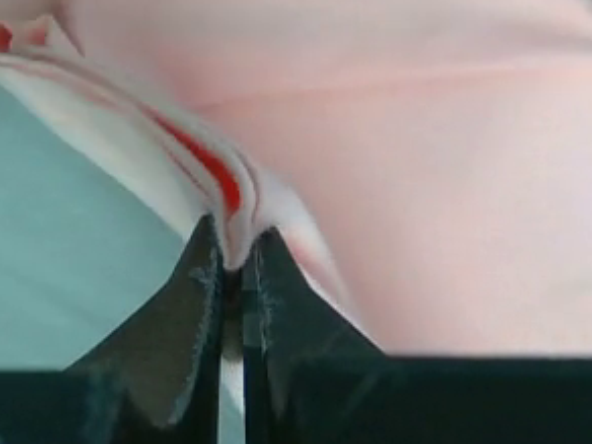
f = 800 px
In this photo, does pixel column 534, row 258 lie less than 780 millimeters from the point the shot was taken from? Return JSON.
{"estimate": true}
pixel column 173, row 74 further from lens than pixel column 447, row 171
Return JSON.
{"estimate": false}
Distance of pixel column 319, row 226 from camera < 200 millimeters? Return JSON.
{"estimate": false}
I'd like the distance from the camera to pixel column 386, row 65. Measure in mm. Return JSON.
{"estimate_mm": 310}
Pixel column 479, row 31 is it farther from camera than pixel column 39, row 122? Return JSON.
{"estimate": true}
